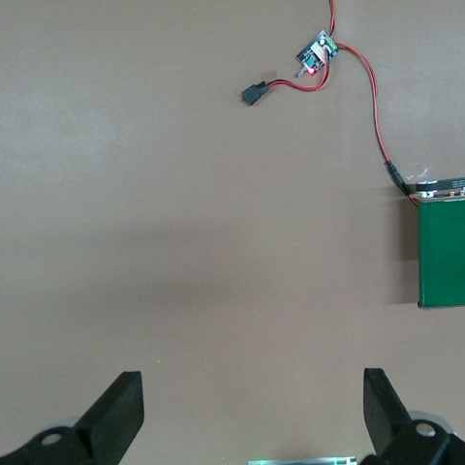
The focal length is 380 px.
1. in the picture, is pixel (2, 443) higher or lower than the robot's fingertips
lower
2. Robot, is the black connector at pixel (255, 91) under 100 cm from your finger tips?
yep
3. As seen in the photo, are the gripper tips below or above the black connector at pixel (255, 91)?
below
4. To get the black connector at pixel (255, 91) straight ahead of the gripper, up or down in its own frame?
up
